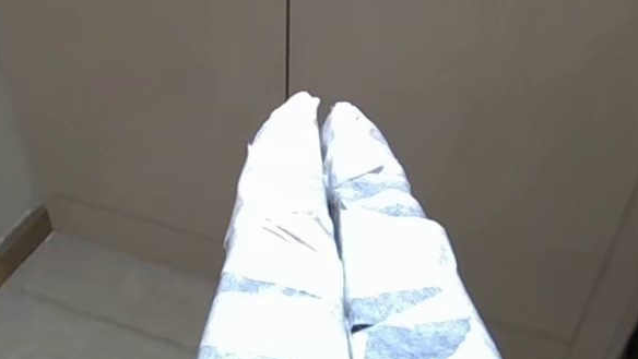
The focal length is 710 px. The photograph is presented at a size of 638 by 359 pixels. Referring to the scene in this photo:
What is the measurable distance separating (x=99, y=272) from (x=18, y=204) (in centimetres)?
19.4

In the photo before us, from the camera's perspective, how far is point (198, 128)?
107.5 cm

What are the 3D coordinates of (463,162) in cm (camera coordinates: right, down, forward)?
(19.0, -2.3, 96.8)

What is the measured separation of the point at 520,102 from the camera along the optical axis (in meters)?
0.885

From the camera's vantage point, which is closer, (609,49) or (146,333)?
(609,49)

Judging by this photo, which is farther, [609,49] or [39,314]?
[39,314]

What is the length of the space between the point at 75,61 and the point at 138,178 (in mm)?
229

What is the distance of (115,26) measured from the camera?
99.8 cm

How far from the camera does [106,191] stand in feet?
4.065

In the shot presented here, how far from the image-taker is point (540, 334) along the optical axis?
112.7 centimetres

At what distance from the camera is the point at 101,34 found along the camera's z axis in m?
1.014

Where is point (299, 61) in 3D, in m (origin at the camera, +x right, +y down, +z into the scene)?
(-0.026, -0.155, 0.941)

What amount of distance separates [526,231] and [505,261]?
0.220 feet

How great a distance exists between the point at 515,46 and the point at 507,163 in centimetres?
17.0

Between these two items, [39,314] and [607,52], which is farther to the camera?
[39,314]

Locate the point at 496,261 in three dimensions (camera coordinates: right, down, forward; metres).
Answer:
(0.255, 0.119, 1.061)

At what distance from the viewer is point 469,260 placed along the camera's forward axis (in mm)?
1075

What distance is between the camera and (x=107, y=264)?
1320 millimetres

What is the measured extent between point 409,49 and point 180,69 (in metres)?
0.332

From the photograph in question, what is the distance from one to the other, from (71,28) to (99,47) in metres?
0.049

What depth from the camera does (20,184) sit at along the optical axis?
1.256m
